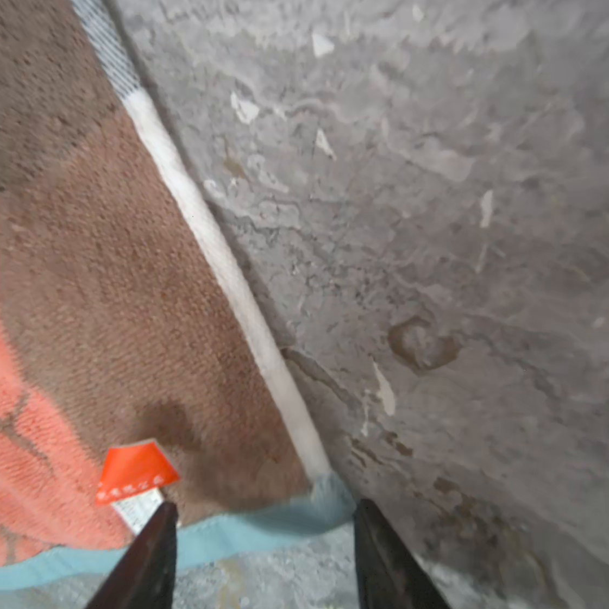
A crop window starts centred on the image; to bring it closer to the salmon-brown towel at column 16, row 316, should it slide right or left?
left
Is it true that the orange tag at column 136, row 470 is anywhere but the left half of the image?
no
